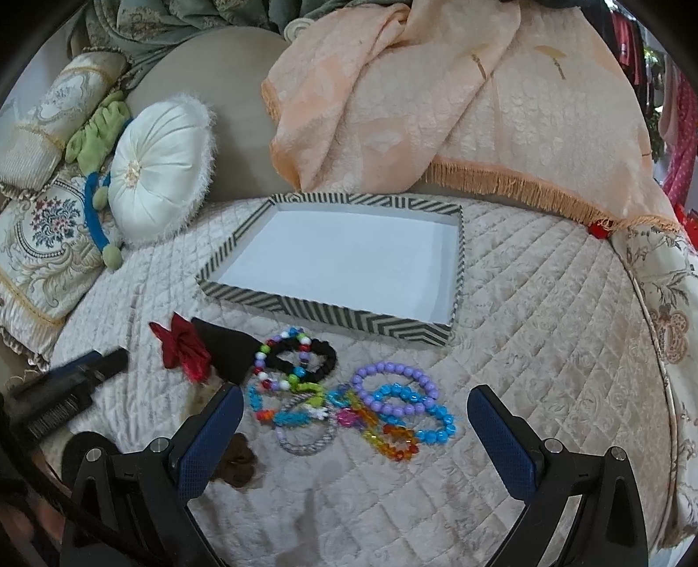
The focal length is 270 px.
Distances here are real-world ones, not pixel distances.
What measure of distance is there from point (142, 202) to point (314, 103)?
42.4 cm

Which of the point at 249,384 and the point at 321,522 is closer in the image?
the point at 321,522

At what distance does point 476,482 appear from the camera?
15.2cm

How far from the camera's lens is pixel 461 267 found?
0.931ft

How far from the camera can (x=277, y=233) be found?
43.4 centimetres

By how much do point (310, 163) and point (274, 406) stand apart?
1.433 ft

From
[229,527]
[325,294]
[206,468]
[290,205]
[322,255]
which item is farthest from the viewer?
[290,205]

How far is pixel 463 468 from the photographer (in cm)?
16.3

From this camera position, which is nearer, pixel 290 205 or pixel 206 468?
pixel 206 468

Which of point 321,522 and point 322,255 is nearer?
point 321,522

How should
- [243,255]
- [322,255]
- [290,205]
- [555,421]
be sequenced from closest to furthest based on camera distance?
[555,421] < [322,255] < [243,255] < [290,205]

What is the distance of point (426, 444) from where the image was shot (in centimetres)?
18.4

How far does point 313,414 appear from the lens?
7.99 inches

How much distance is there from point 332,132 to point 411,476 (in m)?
0.506

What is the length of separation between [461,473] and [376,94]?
53.8cm

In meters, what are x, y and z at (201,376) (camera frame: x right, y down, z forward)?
(-0.140, 0.084, 0.219)

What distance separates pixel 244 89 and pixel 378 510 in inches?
28.54

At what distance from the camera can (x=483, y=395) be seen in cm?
9.1

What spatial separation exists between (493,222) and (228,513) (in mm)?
511

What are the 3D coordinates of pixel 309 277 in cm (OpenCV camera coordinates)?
(-5.1, -0.7, 34.6)

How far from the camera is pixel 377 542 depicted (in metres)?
0.130

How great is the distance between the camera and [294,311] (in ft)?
0.959

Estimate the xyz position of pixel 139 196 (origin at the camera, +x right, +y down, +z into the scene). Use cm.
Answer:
(-47.6, -21.3, 46.5)
